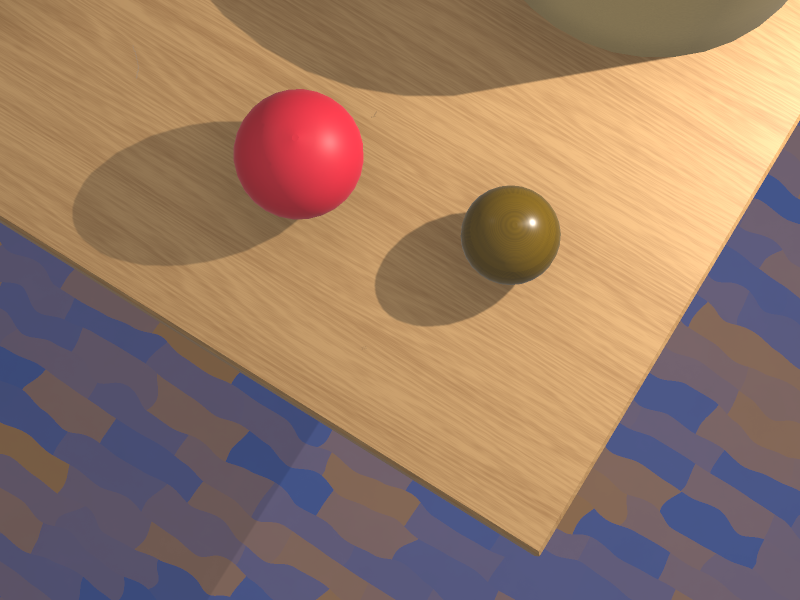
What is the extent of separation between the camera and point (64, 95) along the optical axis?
0.817m

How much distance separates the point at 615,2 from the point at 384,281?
18.7cm

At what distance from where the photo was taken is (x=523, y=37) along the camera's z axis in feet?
2.709

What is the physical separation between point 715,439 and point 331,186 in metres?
0.925

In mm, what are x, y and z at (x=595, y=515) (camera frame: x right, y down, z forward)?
(202, 223, 1570)

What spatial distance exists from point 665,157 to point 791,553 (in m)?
0.864

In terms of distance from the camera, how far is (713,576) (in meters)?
1.562

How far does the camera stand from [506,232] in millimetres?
757

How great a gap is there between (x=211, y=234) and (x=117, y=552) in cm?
82.9

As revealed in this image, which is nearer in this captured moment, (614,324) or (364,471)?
(614,324)

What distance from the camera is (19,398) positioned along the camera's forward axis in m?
1.581

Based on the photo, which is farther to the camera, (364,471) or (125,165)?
(364,471)

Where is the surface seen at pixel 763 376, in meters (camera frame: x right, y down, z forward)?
(0.382, 0.080, 1.595)

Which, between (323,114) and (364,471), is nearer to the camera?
(323,114)

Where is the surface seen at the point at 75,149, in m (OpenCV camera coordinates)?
(-0.174, -0.081, 0.813)

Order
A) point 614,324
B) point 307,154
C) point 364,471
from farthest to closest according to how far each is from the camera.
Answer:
point 364,471 > point 614,324 > point 307,154

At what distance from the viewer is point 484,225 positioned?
0.762 m

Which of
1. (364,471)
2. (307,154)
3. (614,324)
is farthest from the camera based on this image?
(364,471)

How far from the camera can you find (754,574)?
1.563 meters

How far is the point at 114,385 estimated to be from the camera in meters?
1.585

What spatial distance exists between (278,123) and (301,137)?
14 millimetres

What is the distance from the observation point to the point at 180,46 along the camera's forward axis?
0.822m

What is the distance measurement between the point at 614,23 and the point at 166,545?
94.1 centimetres
